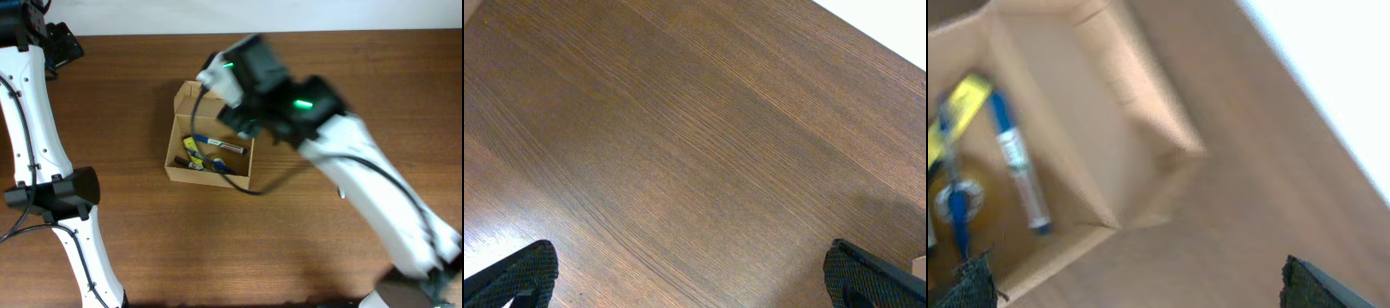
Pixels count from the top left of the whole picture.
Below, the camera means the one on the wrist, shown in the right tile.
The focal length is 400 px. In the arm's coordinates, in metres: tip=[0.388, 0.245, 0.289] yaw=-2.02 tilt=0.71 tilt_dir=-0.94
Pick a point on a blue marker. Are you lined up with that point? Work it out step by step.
Blue marker: pixel (1017, 164)
Going straight down, the gripper lands at: (1020, 226)
Gap right in the image ~ -0.007 m
Gap up in the image ~ 0.058 m
Image right, in the arm's axes = (cos(yaw), sin(yaw)) = (cos(-2.02), sin(-2.02)) = (-0.434, -0.901)
Image up, in the arm's axes = (-sin(yaw), cos(yaw)) = (0.901, -0.434)
Move = gap right * image right + gap up * image up = -0.007 * (-0.434, -0.901) + 0.058 * (0.901, -0.434) = (0.055, -0.019) m
Target = tip + move = (0.388, 0.245) + (0.055, -0.019) = (0.443, 0.226) m
Length of the move = sqrt(0.055**2 + (-0.019)**2) = 0.058 m
Lined up (within 0.02 m)? 0.058 >= 0.02, so no
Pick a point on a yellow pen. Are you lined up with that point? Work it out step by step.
Yellow pen: pixel (957, 123)
Going straight down, the gripper lands at: (1020, 226)
Gap right in the image ~ -0.062 m
Gap up in the image ~ 0.092 m
Image right, in the arm's axes = (cos(yaw), sin(yaw)) = (cos(-2.02), sin(-2.02)) = (-0.434, -0.901)
Image up, in the arm's axes = (-sin(yaw), cos(yaw)) = (0.901, -0.434)
Move = gap right * image right + gap up * image up = -0.062 * (-0.434, -0.901) + 0.092 * (0.901, -0.434) = (0.110, 0.016) m
Target = tip + move = (0.388, 0.245) + (0.110, 0.016) = (0.498, 0.261) m
Length of the move = sqrt(0.110**2 + 0.016**2) = 0.111 m
Lined up (within 0.02 m)? 0.111 >= 0.02, so no
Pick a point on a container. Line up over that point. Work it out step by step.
Container: pixel (1085, 85)
Going straight down, the gripper lands at: (1020, 226)
Gap right in the image ~ 0.047 m
Gap up in the image ~ 0.131 m
Image right, in the arm's axes = (cos(yaw), sin(yaw)) = (cos(-2.02), sin(-2.02)) = (-0.434, -0.901)
Image up, in the arm's axes = (-sin(yaw), cos(yaw)) = (0.901, -0.434)
Move = gap right * image right + gap up * image up = 0.047 * (-0.434, -0.901) + 0.131 * (0.901, -0.434) = (0.098, -0.099) m
Target = tip + move = (0.388, 0.245) + (0.098, -0.099) = (0.486, 0.146) m
Length of the move = sqrt(0.098**2 + (-0.099)**2) = 0.139 m
Already lined up (within 0.02 m)? 0.139 >= 0.02, so no
